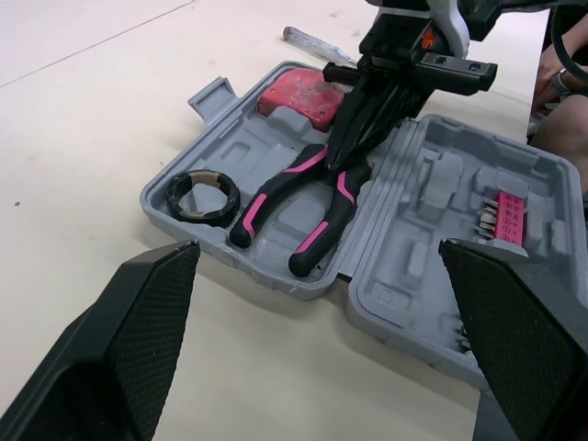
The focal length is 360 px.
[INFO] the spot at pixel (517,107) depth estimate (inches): 14.1
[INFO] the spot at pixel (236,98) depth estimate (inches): 10.6
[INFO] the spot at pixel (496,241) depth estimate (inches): 8.2
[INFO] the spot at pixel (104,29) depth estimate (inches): 14.0
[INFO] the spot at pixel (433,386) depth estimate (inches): 6.6
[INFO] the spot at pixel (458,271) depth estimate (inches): 3.6
